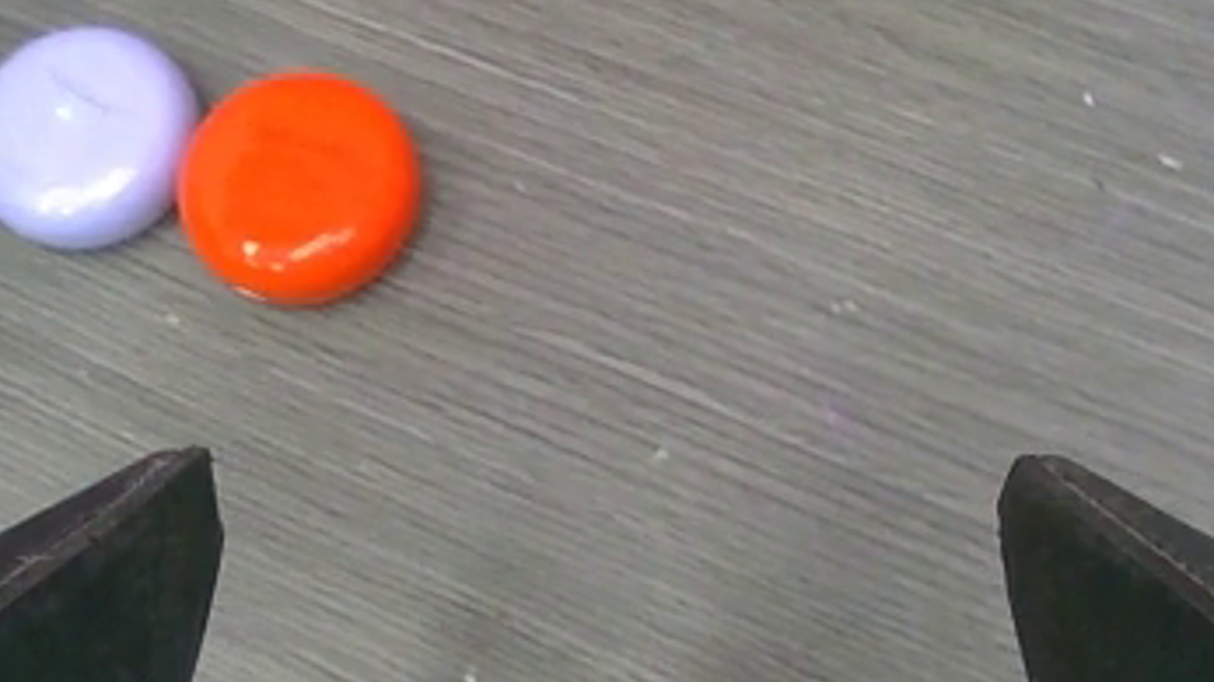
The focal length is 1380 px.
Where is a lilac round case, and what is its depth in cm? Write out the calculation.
Position in the image: (78, 127)
Edges: (44, 242), (110, 28)
Apparent size = sqrt((110 - 44)^2 + (242 - 28)^2) = 224 px
True size: about 4.8 cm
Distance = focal length * true size / apparent size = 1380 * 4.8 / 224 = 29.6 cm
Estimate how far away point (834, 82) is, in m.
0.296
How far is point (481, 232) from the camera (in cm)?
28.9
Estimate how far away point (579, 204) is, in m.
0.290
